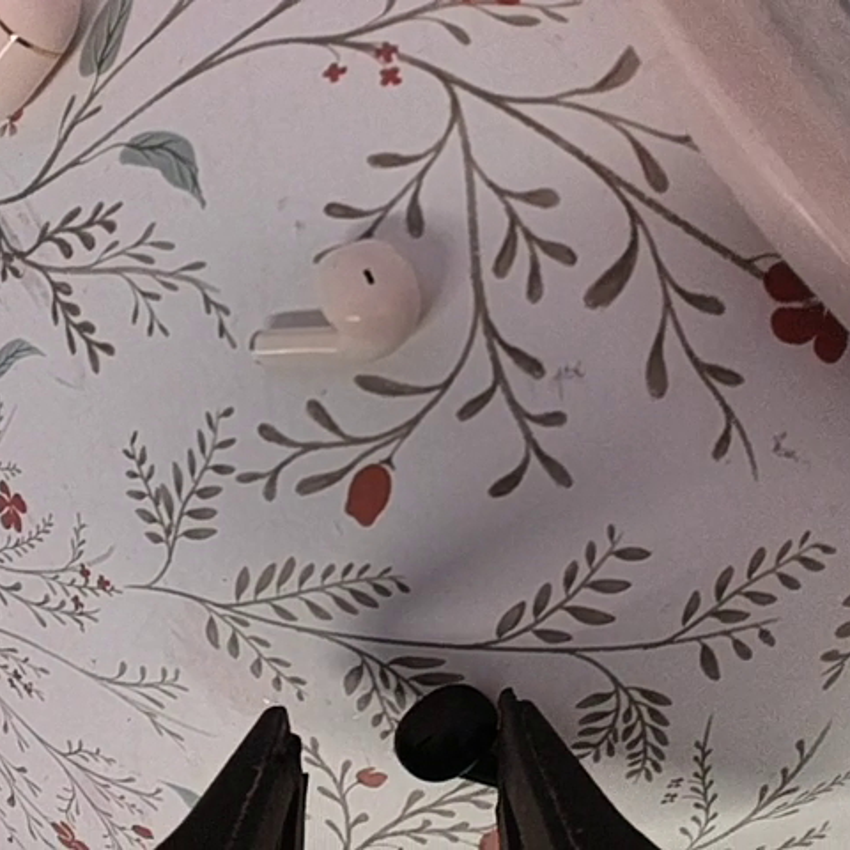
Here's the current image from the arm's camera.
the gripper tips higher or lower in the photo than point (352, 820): Higher.
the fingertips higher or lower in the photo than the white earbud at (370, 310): Lower.
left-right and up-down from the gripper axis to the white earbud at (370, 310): 0 cm left; 7 cm up.
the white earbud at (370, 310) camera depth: 8 cm.
